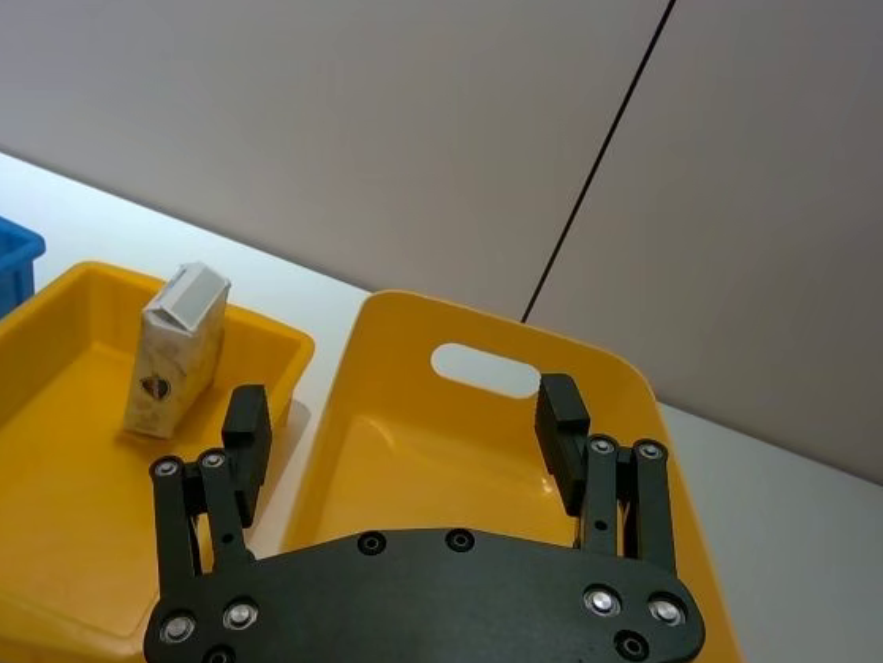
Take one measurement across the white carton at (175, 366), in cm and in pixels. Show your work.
Real size ≈ 11.8 cm
Edges: (163, 437), (193, 263)
Size in pixels = √((193 − 163)² + (437 − 263)²) = 177 px
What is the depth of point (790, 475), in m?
0.579
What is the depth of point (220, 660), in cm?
10.4
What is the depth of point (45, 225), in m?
0.594
